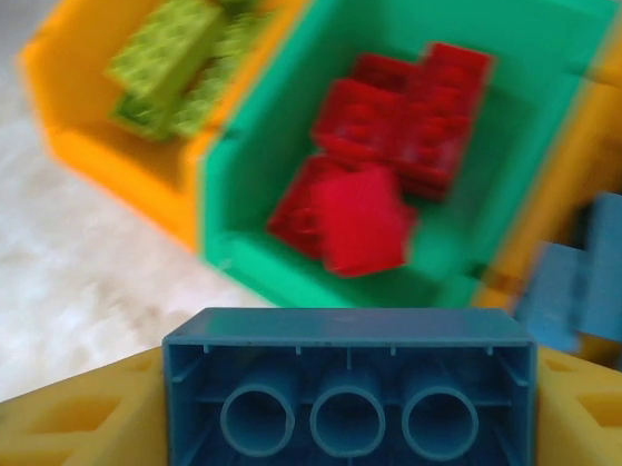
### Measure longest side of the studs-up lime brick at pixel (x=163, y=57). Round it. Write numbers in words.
three inches

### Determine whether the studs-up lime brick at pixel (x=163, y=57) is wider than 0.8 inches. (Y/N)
Y

